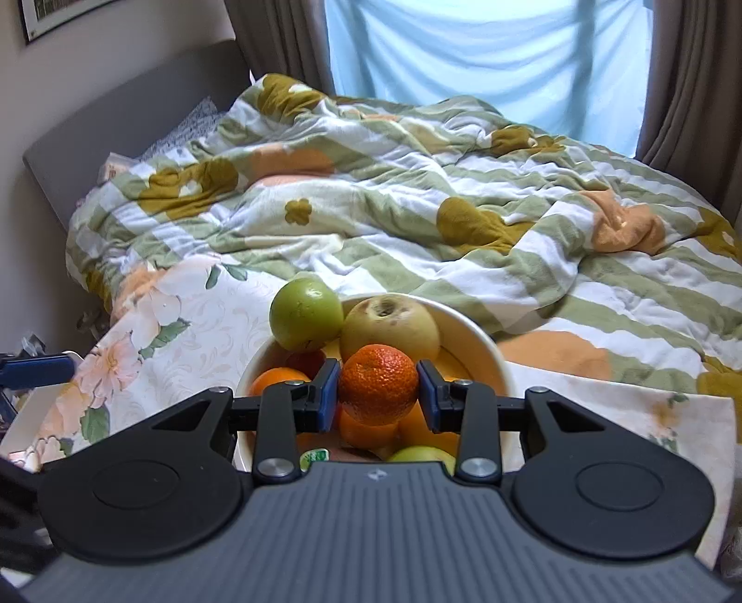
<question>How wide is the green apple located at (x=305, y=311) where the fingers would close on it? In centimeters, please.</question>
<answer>5.2 centimeters</answer>
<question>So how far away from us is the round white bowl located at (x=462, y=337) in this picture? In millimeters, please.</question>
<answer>251 millimeters</answer>
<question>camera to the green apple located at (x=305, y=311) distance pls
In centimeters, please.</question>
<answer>22.7 centimeters</answer>
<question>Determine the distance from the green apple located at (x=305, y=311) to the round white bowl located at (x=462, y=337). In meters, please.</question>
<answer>0.116 meters</answer>
